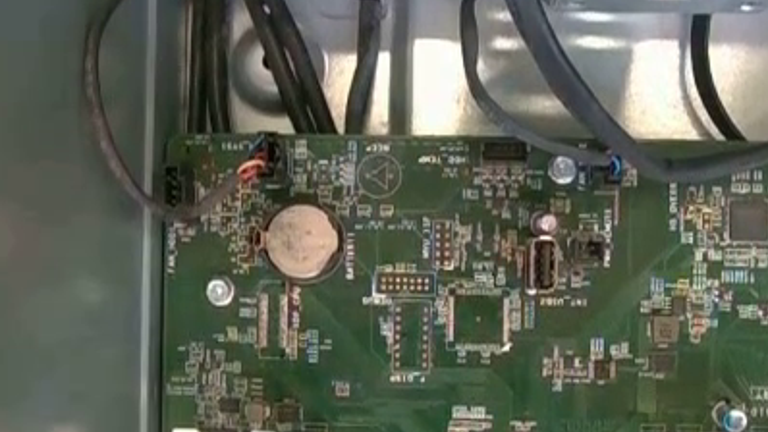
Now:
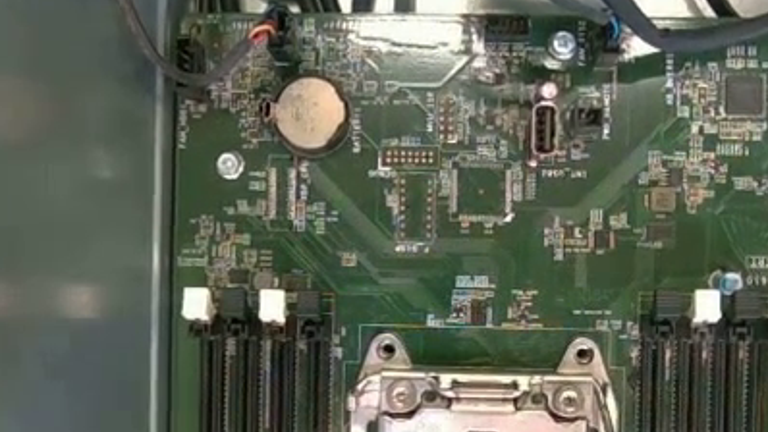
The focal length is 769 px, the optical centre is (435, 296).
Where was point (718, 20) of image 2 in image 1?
[723, 143]
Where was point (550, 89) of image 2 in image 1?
[549, 222]
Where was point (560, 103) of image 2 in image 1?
[560, 232]
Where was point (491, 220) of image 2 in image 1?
[488, 350]
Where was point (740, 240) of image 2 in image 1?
[744, 370]
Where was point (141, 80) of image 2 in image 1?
[127, 206]
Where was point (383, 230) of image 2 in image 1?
[377, 359]
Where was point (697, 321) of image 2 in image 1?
out of view
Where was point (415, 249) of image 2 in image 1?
[411, 379]
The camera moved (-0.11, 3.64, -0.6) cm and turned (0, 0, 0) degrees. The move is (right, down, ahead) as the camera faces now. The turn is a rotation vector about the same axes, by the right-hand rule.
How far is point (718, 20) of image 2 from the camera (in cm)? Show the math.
Match in image 1: (723, 143)
Lens distortion: small
With the camera's turn undone = (723, 143) rotated by (0, 0, 0) degrees = (723, 143)
Shift in y = 143 - 20 = 123 px
Pixels from centre = 143 - 296 = -153 px
Depth = (focal length * move down - pixels from centre * move ahead) / shift = (769 * 3.64 - (-153) * (-0.6)) / 123 = (2799.16 - 91.8) / 123 = 2707.36 / 123 = 22.0 cm
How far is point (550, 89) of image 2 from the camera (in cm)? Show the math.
Match in image 1: (549, 222)
Lens distortion: small
With the camera's turn undone = (549, 222) rotated by (0, 0, 0) degrees = (549, 222)
Shift in y = 222 - 89 = 133 px
Pixels from centre = 222 - 296 = -74 px
Depth = (focal length * move down - pixels from centre * move ahead) / shift = (769 * 3.64 - (-74) * (-0.6)) / 133 = (2799.16 - 44.4) / 133 = 2754.76 / 133 = 20.7 cm
